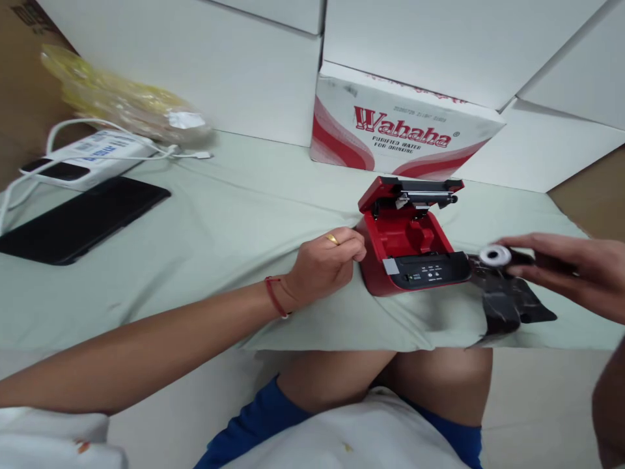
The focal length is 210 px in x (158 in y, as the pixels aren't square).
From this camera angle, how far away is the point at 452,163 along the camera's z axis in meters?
0.40

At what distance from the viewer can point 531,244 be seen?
148 mm

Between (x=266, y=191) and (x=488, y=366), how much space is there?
573 mm

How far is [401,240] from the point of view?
1.074ft

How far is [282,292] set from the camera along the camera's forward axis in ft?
0.82

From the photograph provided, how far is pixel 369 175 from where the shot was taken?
45.1 centimetres

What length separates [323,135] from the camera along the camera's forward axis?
0.39 m

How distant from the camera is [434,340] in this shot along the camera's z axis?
0.26m

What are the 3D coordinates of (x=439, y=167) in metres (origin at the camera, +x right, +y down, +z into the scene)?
(0.289, -0.206, 0.420)

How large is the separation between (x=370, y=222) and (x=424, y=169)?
30.2 centimetres

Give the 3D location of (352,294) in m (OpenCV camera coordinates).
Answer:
(0.057, 0.113, 0.289)

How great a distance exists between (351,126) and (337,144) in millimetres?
53

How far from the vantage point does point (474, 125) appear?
312mm

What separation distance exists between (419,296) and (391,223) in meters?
0.16

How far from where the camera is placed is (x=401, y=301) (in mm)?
294

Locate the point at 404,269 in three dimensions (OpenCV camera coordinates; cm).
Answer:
(10.7, 5.4, 22.4)

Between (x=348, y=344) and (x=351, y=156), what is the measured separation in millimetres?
442
